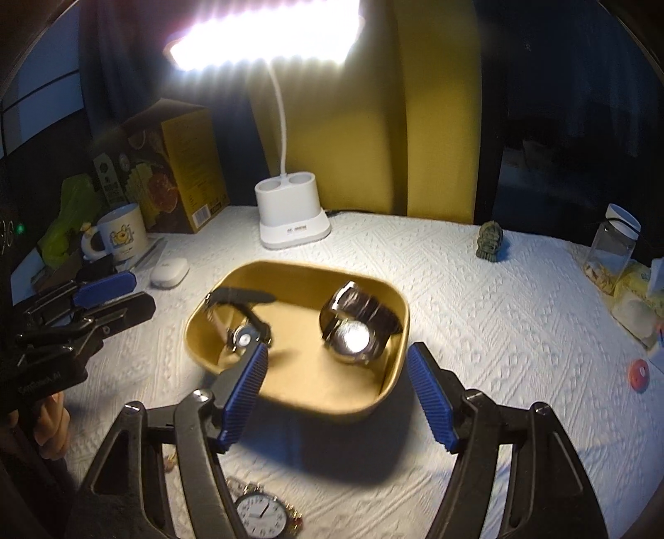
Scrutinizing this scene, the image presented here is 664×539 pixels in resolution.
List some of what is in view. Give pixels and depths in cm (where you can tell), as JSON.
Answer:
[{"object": "black-strap watch", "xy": [245, 331], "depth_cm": 22.1}, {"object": "small figurine", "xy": [491, 240], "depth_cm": 27.3}, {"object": "white-faced metal watch", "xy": [261, 512]}, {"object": "tan tray", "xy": [398, 314]}, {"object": "brown-strap watch", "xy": [353, 327]}, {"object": "lit white desk lamp", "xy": [292, 219], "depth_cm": 36.5}]

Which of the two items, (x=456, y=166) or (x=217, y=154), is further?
(x=217, y=154)

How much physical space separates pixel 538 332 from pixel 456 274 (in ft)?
0.392

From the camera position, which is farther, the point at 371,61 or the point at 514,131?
the point at 514,131

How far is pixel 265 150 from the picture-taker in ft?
1.348

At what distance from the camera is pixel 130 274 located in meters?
0.155

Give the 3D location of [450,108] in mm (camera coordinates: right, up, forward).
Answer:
(138, 205, 234)

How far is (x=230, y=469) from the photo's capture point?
13.8cm

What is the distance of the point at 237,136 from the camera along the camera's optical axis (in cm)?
39.7

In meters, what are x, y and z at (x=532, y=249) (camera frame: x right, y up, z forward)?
(0.291, 0.042, 0.293)

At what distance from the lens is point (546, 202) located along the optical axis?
31.9 centimetres

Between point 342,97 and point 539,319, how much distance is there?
0.369 meters

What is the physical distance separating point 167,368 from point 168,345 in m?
0.031

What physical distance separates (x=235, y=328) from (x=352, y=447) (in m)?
0.151

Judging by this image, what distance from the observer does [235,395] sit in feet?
0.251

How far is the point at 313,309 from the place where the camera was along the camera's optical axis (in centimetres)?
24.7

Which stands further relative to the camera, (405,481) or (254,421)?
(254,421)

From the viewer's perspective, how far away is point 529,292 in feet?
0.775
